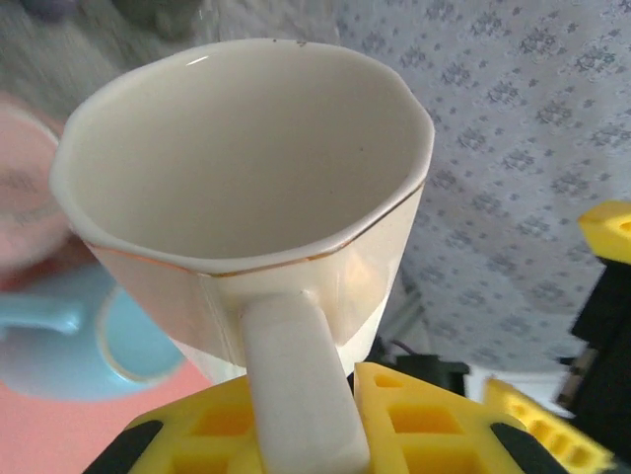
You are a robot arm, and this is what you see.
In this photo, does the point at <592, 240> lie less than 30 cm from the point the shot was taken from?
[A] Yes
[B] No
[A]
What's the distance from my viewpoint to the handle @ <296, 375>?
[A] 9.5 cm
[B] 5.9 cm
[B]
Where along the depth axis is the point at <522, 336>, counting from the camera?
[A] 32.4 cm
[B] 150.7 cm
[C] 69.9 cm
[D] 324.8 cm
[C]
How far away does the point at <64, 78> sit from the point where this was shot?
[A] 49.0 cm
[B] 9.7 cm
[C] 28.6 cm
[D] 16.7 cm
[C]
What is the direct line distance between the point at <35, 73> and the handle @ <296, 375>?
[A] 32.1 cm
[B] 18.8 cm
[A]
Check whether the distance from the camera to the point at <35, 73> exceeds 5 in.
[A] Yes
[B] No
[A]
